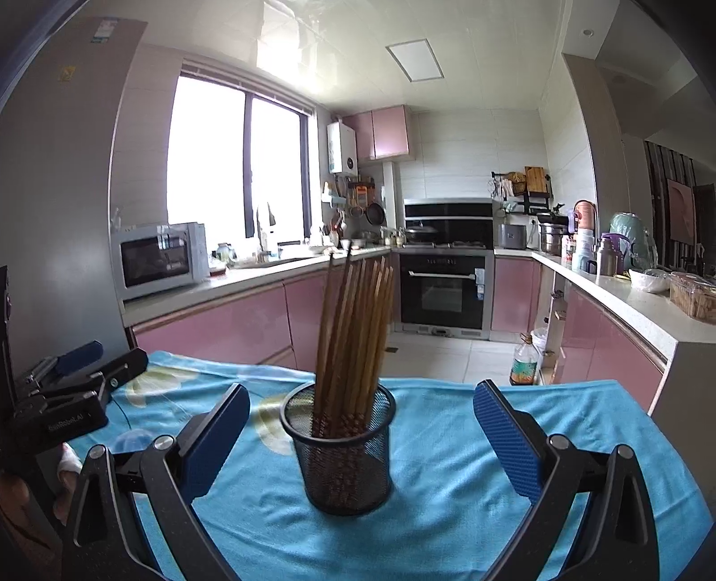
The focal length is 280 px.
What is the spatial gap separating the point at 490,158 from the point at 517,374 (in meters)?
2.10

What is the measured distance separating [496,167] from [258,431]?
290.8 centimetres

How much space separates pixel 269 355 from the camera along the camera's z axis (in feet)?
3.83

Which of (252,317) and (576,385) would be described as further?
(252,317)

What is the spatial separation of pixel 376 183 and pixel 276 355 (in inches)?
92.18

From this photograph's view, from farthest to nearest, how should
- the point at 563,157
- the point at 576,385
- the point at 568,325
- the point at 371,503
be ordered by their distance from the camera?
the point at 563,157 > the point at 568,325 > the point at 576,385 > the point at 371,503

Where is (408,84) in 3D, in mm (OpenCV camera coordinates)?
(431, -1988, 1792)

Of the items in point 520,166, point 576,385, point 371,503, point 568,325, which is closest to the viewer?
point 371,503

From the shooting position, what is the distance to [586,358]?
70.4 cm

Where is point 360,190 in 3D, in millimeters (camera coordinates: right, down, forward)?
(2, -1271, 2727)

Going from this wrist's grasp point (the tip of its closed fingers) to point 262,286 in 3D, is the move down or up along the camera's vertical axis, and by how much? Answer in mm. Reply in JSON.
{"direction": "up", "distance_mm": 134}

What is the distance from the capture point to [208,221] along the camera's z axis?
1497 millimetres

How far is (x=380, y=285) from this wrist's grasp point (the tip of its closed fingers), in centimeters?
13.5

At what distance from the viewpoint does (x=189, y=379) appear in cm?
41.1

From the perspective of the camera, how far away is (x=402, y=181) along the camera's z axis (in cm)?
271.5

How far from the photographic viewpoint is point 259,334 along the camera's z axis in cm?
110.6

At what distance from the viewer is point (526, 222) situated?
2.23 metres

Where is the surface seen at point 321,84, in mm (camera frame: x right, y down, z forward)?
(-336, -1954, 1773)

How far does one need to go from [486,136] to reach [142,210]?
2.95 metres

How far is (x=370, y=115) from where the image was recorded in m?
2.37

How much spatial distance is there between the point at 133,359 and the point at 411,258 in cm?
233.8

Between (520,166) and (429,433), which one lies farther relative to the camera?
(520,166)

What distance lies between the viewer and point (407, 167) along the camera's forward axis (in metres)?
2.65

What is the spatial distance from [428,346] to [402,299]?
0.50 meters

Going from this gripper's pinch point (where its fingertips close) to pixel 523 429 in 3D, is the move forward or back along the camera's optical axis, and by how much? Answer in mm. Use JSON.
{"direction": "back", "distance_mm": 54}

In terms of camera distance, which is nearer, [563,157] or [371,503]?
[371,503]

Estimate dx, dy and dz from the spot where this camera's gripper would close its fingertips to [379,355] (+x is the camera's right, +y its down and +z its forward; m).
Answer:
(0.015, 0.002, 0.104)
